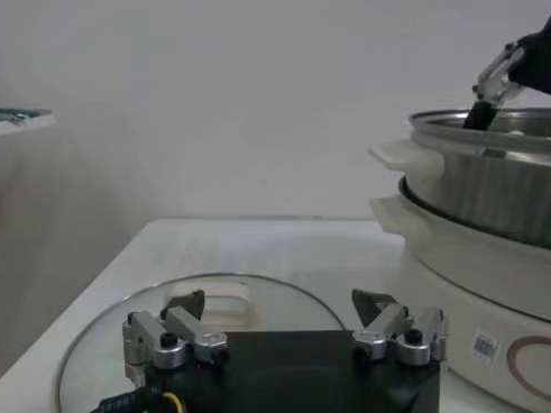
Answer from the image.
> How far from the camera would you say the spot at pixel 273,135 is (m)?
0.667
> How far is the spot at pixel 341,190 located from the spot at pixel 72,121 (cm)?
51.6
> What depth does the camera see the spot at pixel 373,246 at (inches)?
23.7
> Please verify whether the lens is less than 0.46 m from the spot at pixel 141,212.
no
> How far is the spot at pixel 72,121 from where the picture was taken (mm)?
665
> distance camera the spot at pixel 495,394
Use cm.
30.5
